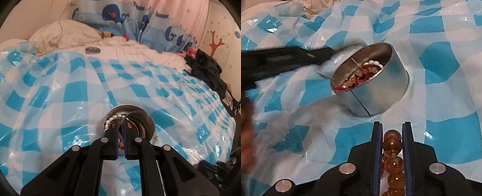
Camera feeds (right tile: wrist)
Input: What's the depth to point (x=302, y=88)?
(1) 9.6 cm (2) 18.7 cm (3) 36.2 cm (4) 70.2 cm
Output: (3) 36.2 cm
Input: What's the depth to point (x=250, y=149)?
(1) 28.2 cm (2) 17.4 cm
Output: (2) 17.4 cm
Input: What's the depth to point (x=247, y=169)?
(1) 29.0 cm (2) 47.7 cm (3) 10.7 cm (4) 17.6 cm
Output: (4) 17.6 cm
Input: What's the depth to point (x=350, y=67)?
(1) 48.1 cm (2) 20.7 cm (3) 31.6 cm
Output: (3) 31.6 cm
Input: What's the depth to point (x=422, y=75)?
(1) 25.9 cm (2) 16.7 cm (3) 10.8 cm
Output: (1) 25.9 cm
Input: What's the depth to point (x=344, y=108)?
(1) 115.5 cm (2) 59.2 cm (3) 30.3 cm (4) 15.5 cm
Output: (3) 30.3 cm
